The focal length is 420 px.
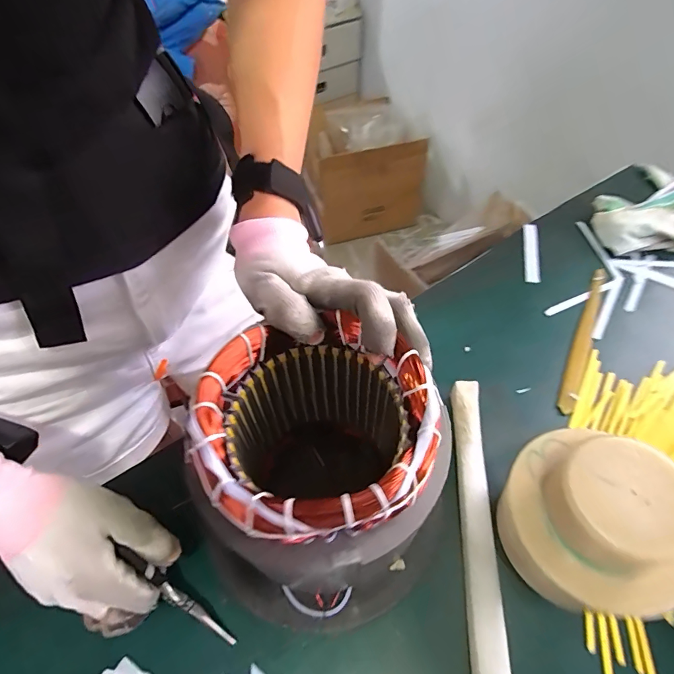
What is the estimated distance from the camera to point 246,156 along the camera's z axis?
0.31m

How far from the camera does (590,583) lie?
245 millimetres

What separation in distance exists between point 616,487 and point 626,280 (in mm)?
356

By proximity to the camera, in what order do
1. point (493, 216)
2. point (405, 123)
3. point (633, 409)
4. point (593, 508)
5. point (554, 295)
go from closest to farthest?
point (593, 508) → point (633, 409) → point (554, 295) → point (493, 216) → point (405, 123)

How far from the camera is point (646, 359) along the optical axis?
0.44 meters

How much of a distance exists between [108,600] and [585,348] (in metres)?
0.48

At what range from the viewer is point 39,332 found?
0.31 m

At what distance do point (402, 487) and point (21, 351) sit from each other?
0.31 m

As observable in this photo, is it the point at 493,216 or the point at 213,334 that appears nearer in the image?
the point at 213,334

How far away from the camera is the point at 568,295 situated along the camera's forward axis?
498mm

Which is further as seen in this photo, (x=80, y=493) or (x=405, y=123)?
(x=405, y=123)

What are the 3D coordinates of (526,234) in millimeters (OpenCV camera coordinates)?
(252, -136, 555)

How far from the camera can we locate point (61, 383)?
0.37 metres

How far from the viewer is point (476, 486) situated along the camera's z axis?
34.3 cm

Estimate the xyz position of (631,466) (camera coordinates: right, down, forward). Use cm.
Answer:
(17.4, 7.7, 24.7)

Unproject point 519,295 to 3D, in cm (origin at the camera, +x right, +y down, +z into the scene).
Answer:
(22.3, -5.0, 51.1)

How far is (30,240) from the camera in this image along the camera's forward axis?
27.0 cm

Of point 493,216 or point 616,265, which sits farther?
point 493,216

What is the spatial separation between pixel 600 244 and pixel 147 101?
20.97 inches

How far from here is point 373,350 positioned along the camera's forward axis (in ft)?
0.78

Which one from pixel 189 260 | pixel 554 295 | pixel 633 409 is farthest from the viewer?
pixel 554 295

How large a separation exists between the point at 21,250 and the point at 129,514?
0.19 meters

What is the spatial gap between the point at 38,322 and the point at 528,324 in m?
0.47
